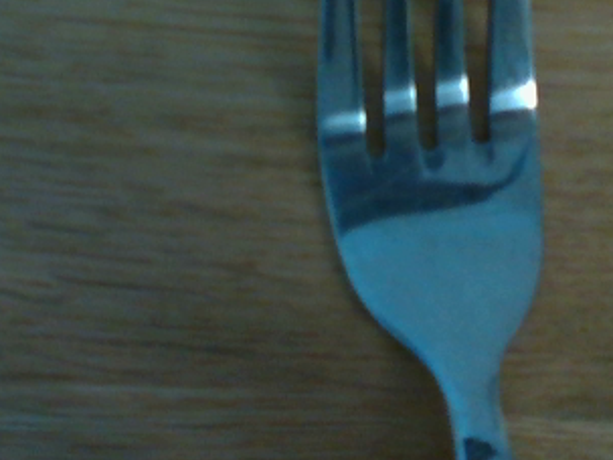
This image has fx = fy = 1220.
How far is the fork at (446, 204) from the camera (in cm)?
15.1
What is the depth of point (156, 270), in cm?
15.5
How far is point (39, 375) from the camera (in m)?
0.153
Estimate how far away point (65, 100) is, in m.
0.157
